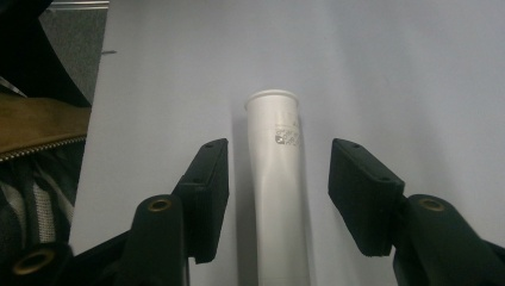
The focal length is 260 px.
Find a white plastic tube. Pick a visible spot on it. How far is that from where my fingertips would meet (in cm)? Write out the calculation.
Where the fingertips would meet: pixel (273, 157), depth ≈ 11.2 cm
White plastic tube: pixel (272, 104), depth ≈ 11.6 cm
Forward = object depth - fingertip depth = 11.6 - 11.2 = 0.4 cm
Right of the fingertips ≈ 0.0 cm
Down from the fingertips ≈ -2.4 cm
Distance = sqrt(forward^2 + right^2 + down^2) = sqrt(0.4^2 + 0.0^2 + (-2.4)^2) = 2.4 cm
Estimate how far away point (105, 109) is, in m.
0.142
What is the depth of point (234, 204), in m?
0.126
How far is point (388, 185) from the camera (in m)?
0.066
